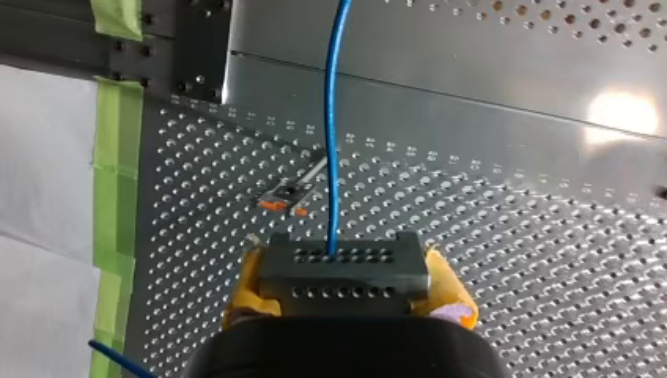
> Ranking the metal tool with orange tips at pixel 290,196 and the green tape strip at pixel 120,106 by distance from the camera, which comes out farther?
That's the green tape strip.
